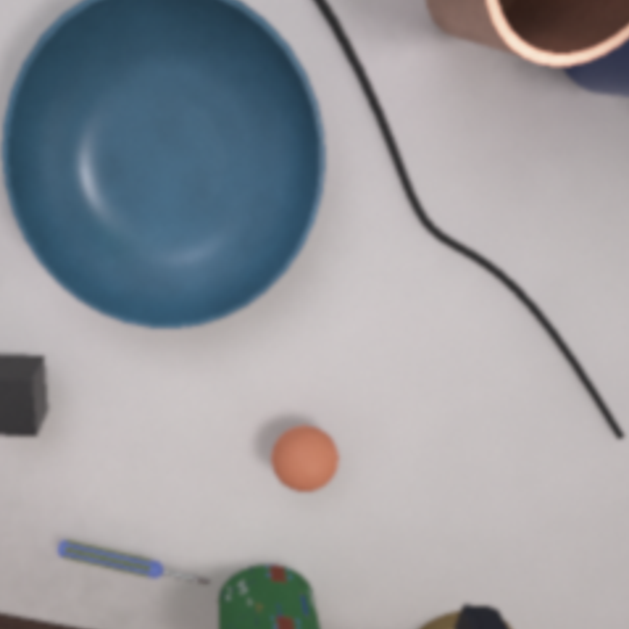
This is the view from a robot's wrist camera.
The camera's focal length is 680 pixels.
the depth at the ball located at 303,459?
Looking through the camera, the ball located at 303,459 is about 418 millimeters away.
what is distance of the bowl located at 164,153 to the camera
The bowl located at 164,153 sits 385 millimeters from the camera.
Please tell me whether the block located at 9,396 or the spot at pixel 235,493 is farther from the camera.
Comparing how far the block located at 9,396 and the spot at pixel 235,493 are from the camera, the farther is the spot at pixel 235,493.
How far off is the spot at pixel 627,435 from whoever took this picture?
The camera depth at the spot at pixel 627,435 is 495 millimeters.
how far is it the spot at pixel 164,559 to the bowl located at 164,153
The straight-line distance between the spot at pixel 164,559 and the bowl located at 164,153 is 281 millimeters.
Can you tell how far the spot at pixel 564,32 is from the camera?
The spot at pixel 564,32 appears at a camera distance of 331 millimeters.
